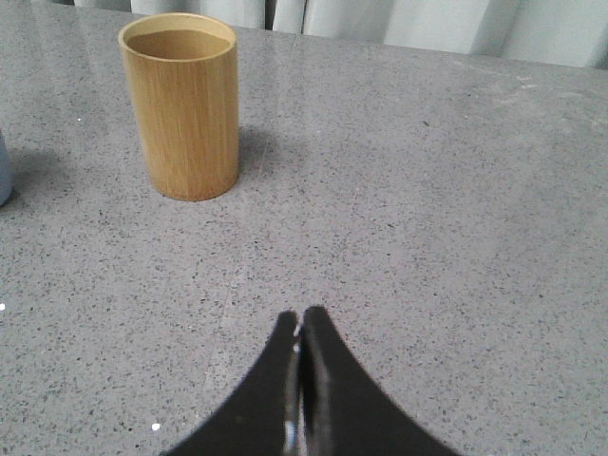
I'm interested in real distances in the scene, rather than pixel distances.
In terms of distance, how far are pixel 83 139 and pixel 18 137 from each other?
0.058m

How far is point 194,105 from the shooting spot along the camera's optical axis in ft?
1.103

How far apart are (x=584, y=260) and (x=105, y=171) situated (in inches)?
16.48

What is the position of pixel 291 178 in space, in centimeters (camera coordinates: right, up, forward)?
(-0.9, 3.6, 43.8)

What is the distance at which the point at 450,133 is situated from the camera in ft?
1.685

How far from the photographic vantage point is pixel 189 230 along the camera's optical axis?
1.246ft

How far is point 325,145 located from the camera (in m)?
0.480

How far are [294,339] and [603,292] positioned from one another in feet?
1.194

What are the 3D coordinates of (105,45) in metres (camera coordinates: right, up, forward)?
(-0.244, 0.215, 0.590)

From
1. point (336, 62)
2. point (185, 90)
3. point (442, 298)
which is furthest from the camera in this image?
point (336, 62)

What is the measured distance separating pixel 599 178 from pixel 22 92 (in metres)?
0.605

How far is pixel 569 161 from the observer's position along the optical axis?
494 mm

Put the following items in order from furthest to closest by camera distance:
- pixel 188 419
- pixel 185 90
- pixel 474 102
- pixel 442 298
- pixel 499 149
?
pixel 474 102
pixel 499 149
pixel 442 298
pixel 185 90
pixel 188 419

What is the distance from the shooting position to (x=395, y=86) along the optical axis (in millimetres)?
578

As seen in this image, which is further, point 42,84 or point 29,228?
point 42,84

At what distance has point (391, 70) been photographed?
1.990 feet

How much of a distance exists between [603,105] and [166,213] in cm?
53.9

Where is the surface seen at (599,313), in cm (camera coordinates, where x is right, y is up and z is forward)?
(22.4, -7.3, 35.3)

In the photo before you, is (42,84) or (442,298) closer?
(442,298)

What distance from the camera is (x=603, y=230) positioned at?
16.54 inches

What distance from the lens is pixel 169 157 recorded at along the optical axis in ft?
1.198

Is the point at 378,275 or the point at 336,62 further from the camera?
the point at 336,62

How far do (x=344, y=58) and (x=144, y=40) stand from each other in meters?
0.324
